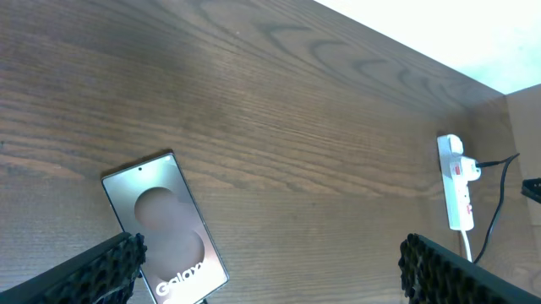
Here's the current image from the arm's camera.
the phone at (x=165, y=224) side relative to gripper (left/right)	Left.
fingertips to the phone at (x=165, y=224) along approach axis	15.8 centimetres.
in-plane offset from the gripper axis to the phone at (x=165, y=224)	Left by 11.5 centimetres, down by 12.6 centimetres.
